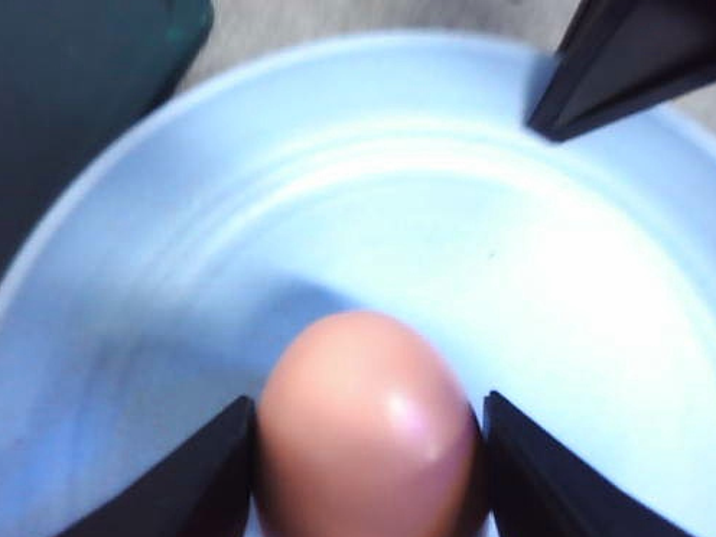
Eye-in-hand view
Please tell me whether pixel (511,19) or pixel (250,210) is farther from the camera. pixel (511,19)
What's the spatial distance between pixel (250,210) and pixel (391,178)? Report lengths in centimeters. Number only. 4.4
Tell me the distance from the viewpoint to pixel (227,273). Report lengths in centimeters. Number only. 18.9
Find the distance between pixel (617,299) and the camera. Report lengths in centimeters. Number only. 18.5
